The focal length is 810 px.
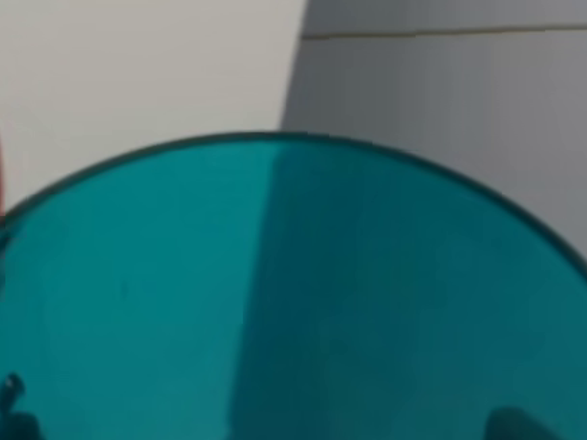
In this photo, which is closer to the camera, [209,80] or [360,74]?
[209,80]

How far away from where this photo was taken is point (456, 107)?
0.55m

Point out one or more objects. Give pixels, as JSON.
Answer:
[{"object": "teal cup", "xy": [258, 351]}]

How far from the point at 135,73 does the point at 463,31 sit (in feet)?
1.01

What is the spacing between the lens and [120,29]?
0.32 metres

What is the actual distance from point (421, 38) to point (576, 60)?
106 millimetres

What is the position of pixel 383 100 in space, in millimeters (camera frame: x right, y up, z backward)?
(63, 84, -579)

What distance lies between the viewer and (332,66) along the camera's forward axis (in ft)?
1.99

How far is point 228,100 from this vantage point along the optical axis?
15.43 inches

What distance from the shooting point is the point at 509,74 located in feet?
1.79

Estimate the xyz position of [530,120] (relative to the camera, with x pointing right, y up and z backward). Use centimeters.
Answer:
(14.9, 6.3, -52.8)

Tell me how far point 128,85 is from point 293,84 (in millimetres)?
302

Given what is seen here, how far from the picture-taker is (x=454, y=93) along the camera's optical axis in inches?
21.95

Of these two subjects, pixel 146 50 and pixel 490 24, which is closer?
pixel 146 50

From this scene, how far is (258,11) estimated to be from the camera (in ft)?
1.35

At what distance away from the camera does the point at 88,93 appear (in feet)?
1.01

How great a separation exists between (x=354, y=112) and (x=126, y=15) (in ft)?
0.94

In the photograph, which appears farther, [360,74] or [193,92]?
[360,74]
